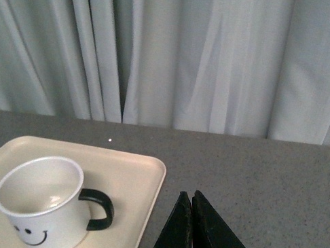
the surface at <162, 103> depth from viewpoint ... 558 millimetres
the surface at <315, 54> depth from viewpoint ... 412 millimetres
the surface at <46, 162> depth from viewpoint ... 349 millimetres
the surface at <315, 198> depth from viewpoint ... 401 millimetres
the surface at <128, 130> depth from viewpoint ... 569 millimetres
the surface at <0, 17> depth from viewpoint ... 519 millimetres
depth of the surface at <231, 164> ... 472 millimetres
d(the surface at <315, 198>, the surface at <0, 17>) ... 632 millimetres
